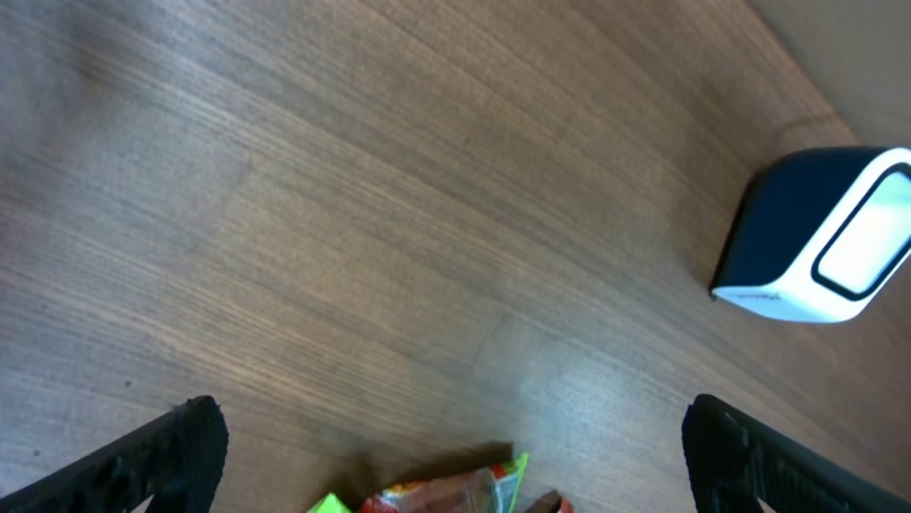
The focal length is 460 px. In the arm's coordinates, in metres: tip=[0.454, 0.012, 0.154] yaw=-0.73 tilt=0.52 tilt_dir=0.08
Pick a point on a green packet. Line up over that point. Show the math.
Green packet: at (481, 490)
Going straight down, the gripper lands at: (340, 293)
Gap right in the image ≈ 0.077 m
Gap up in the image ≈ -0.118 m
Image right, in the arm's axes = (cos(yaw), sin(yaw)) = (cos(-0.73), sin(-0.73)) = (0.745, -0.667)
Image up, in the arm's axes = (-sin(yaw), cos(yaw)) = (0.667, 0.745)
Move = gap right × image right + gap up × image up = 0.077 × (0.745, -0.667) + (-0.118) × (0.667, 0.745) = (-0.021, -0.139) m
New position = tip + move = (0.454, 0.012) + (-0.021, -0.139) = (0.433, -0.127) m
Distance to move = √((-0.021)² + (-0.139)²) = 0.141 m
Lined up to begin with (within 0.02 m)? 0.141 ≥ 0.02, so no
